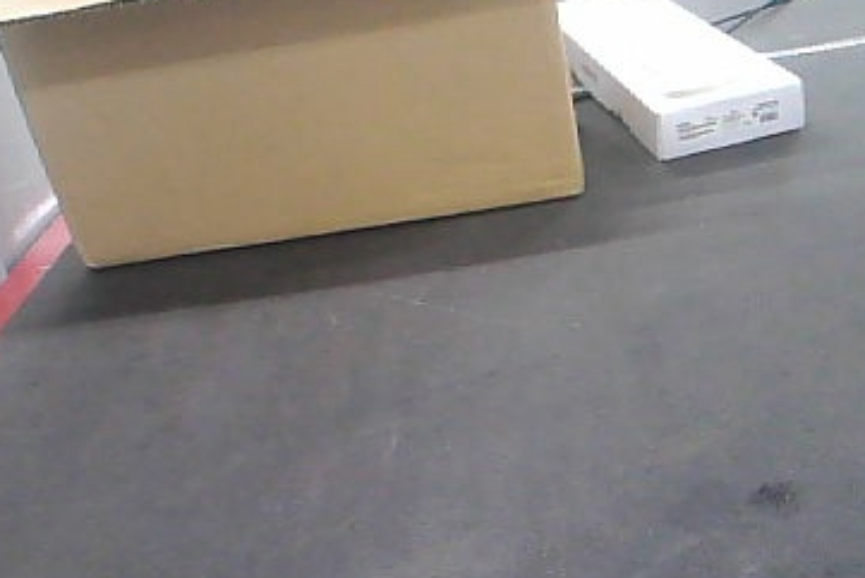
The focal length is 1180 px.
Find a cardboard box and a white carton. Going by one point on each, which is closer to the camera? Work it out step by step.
Cardboard box: at (367, 77), depth: about 97.0 cm
White carton: at (693, 92), depth: about 108.7 cm
Compare the depths: 97.0 < 108.7
Closer: cardboard box
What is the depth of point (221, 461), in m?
0.721
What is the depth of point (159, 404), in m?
0.805
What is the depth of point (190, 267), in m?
1.036
